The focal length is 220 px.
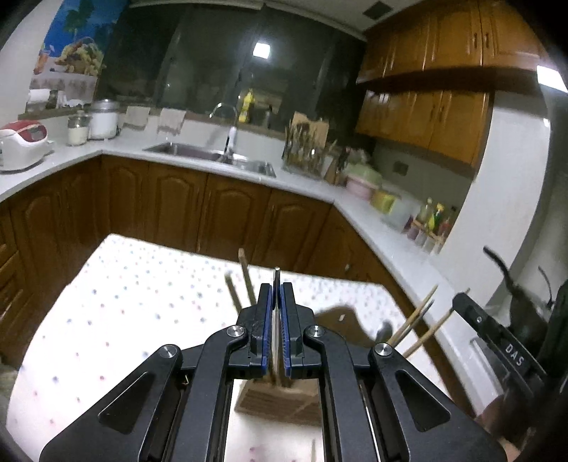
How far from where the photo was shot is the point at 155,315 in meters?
0.315

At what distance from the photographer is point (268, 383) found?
17.3cm

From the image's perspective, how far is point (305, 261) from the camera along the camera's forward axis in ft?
4.603

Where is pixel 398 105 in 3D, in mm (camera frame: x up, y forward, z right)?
(823, 1058, 800)

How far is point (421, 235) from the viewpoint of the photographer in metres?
0.902

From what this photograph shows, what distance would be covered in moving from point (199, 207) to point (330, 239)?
2.442 feet

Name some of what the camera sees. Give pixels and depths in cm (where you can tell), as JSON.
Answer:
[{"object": "metal utensil", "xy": [276, 280]}, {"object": "wooden utensil holder", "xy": [280, 399], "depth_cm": 18.0}]

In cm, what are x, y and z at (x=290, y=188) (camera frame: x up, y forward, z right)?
(24.4, 116.9, 9.4)

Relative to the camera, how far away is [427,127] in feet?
2.690

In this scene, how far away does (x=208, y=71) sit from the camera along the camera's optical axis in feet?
4.521

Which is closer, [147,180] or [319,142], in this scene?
[147,180]

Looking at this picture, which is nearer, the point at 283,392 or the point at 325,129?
the point at 283,392

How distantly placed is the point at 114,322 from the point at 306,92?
6.225ft

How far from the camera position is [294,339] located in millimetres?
74

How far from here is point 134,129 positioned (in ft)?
4.414

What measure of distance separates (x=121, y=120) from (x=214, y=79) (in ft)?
2.737

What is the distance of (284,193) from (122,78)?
6.068 feet

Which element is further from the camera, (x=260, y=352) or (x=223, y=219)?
(x=223, y=219)
